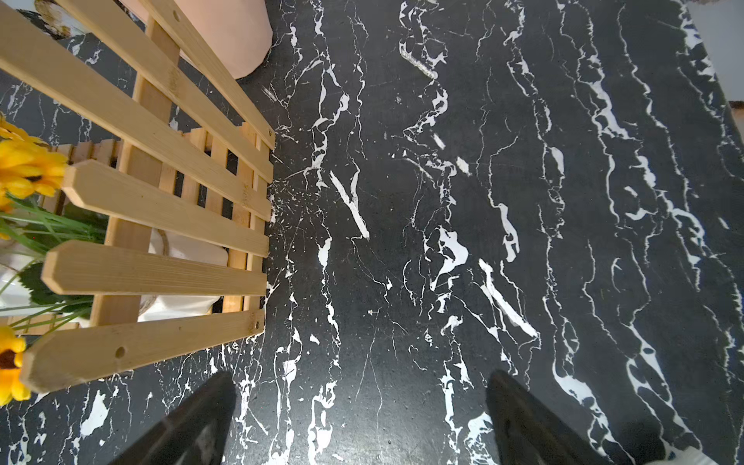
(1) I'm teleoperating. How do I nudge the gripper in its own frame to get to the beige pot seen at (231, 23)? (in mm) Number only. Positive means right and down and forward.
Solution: (-133, -149, 259)
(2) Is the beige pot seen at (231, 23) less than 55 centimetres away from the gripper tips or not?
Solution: Yes
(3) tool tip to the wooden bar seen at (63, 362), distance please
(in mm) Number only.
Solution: 125
